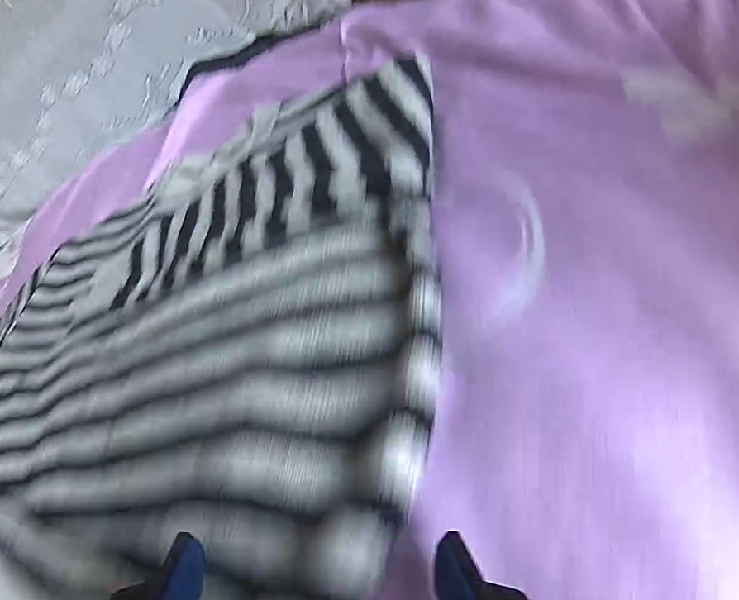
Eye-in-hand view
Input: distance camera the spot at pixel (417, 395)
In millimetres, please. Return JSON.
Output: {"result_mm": 156}
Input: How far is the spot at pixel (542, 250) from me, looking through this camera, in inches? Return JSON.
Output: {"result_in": 7.0}
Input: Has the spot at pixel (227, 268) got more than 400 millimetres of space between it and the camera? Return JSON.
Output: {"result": false}
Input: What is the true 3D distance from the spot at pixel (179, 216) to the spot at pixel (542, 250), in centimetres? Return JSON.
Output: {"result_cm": 30.7}
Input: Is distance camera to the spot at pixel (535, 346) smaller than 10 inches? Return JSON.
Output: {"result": true}
